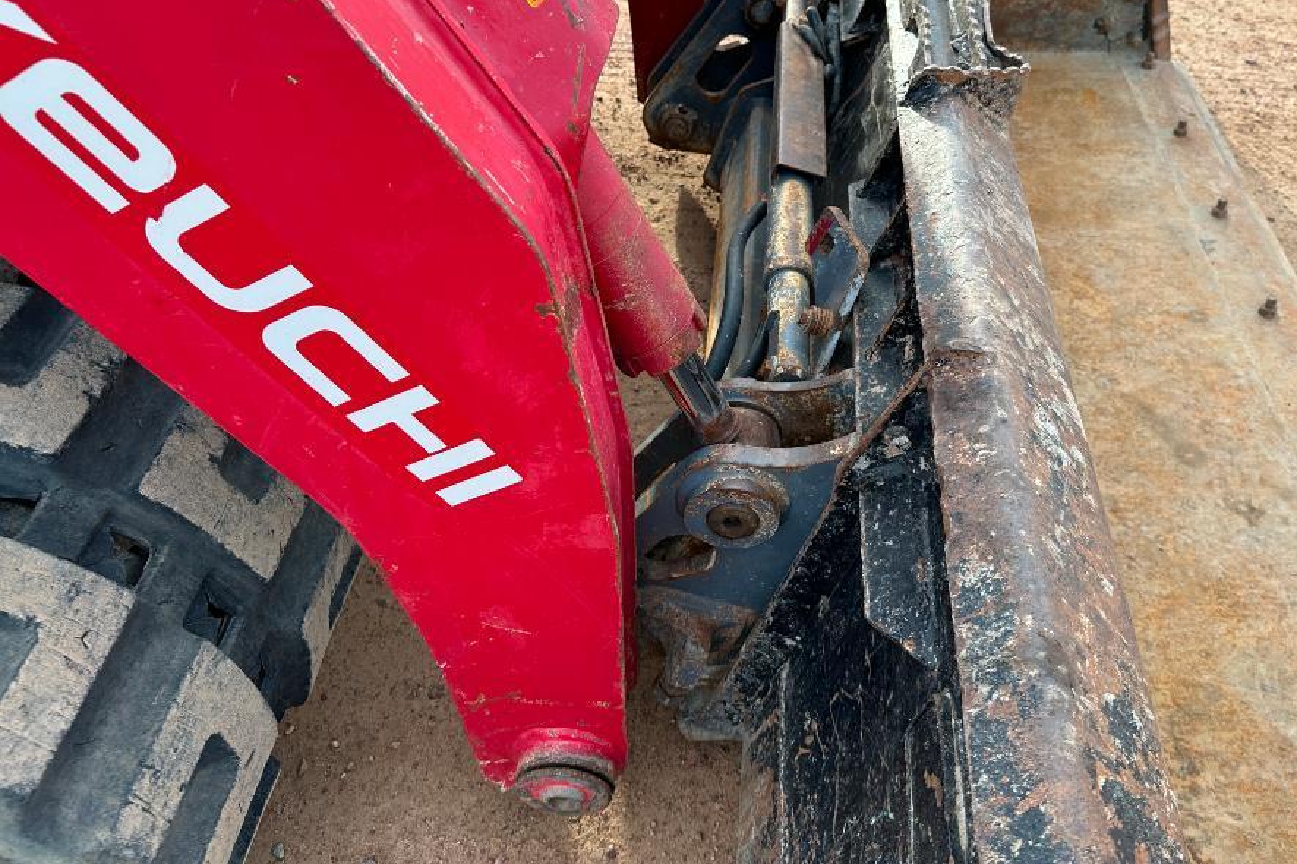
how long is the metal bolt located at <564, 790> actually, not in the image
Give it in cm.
Around 8.9 centimetres long.
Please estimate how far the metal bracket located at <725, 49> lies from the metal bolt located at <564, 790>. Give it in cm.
My estimate is 106.7 centimetres.
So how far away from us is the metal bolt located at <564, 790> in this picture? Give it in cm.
Looks like 143.7 centimetres.
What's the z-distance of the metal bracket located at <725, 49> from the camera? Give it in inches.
Its depth is about 84.2 inches.
